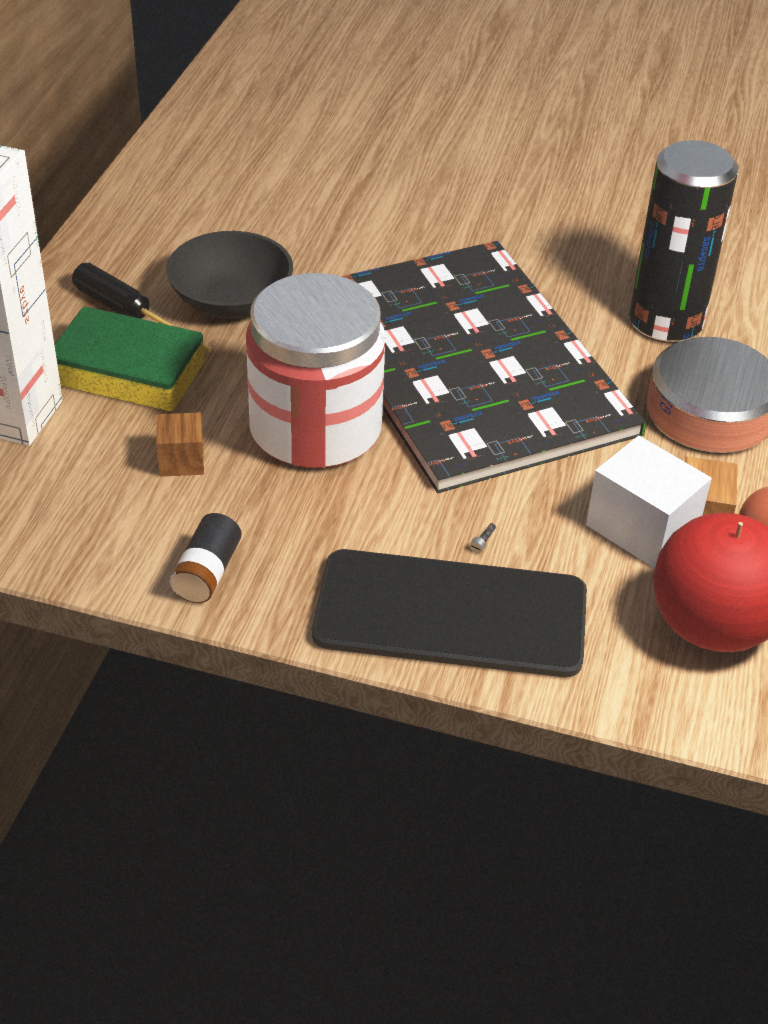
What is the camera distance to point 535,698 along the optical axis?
0.847 metres

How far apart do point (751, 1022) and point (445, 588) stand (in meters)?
1.048

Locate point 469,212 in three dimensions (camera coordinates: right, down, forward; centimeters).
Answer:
(6.6, -23.1, 118.3)

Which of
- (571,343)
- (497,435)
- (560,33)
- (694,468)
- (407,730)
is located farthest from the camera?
(407,730)

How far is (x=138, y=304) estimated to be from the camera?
106.1 centimetres

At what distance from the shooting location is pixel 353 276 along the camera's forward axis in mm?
1099

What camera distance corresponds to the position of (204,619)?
88.0cm

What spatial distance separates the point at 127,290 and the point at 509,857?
1.032m

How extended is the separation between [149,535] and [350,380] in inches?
6.03

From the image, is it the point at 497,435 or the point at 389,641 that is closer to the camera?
the point at 389,641

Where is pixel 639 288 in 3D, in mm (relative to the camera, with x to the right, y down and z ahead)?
(176, -154, 1059)

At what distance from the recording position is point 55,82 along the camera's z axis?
5.050 feet

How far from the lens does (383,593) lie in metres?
0.887

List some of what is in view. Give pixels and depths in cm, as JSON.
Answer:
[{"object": "block", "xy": [645, 498], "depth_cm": 89.5}, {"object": "battery", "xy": [205, 558], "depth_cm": 88.0}]

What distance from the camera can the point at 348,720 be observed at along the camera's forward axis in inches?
78.69

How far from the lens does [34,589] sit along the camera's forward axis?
2.928ft

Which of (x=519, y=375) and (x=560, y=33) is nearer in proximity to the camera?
(x=519, y=375)

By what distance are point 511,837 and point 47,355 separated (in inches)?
43.26
